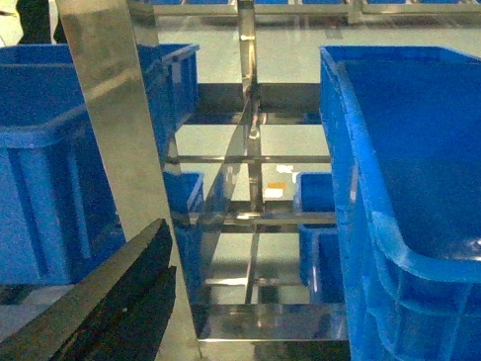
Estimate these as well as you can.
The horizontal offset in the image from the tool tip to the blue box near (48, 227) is 24.5 cm left.
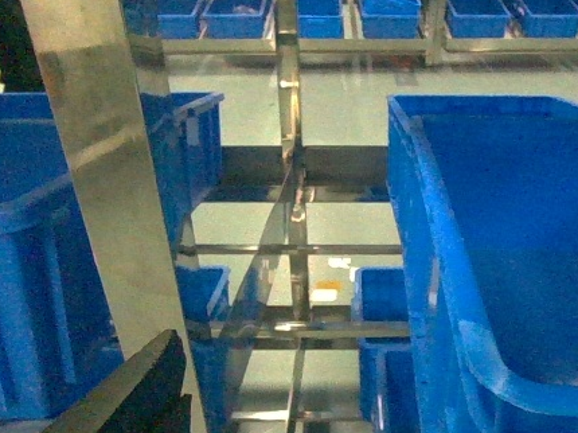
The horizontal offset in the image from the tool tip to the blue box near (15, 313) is 24.1 cm left.
